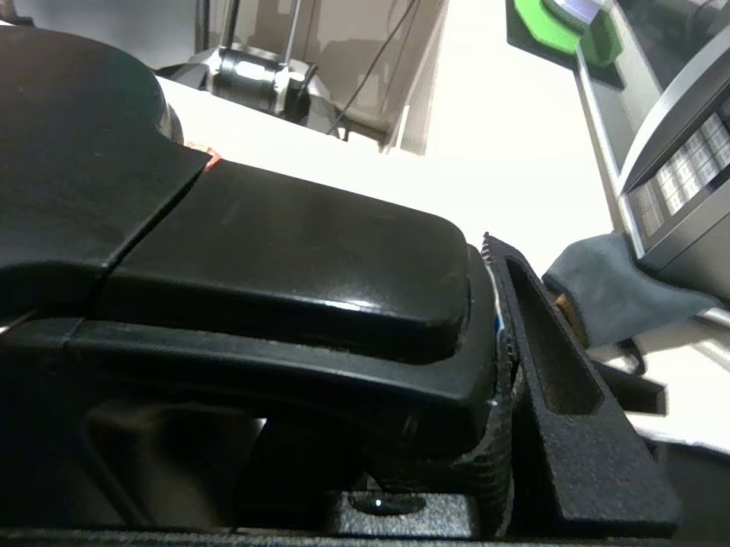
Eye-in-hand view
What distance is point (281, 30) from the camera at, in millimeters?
It's about 1479 millimeters away.
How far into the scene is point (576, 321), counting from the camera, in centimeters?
That's 40.7 centimeters.
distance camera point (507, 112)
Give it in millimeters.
649 millimeters from the camera.
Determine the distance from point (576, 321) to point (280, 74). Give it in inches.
Roughly 39.0 inches.
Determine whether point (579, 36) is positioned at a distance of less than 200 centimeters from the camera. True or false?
true
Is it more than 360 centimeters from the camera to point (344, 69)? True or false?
false
